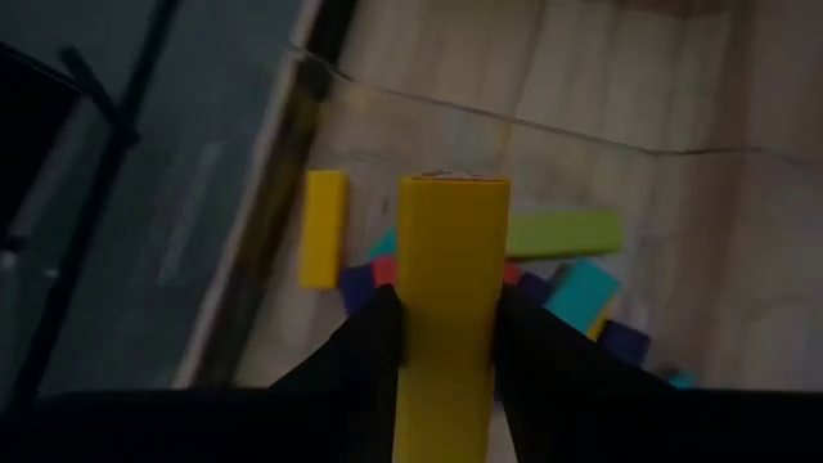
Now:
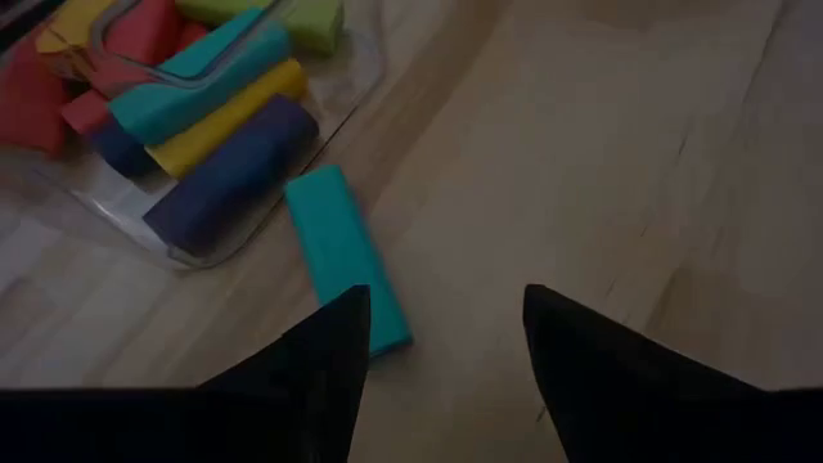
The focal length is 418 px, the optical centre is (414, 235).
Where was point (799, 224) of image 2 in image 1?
out of view
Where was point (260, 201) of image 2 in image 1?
hidden
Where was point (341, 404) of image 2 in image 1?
on the gripper
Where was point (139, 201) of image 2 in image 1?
hidden
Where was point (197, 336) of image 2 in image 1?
out of view
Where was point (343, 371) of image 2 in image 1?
on the gripper
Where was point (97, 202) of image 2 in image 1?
hidden
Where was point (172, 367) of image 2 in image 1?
out of view
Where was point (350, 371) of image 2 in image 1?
on the gripper
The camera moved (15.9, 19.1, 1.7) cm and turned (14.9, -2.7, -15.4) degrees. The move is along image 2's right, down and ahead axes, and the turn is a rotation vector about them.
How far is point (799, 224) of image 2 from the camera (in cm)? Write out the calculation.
Same point in image 1: out of view, so can't triangulate
Estimated depth ≈ 15.0 cm
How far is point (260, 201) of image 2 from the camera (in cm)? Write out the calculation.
Same point in image 1: hidden, so can't triangulate
Estimated depth ≈ 17.8 cm
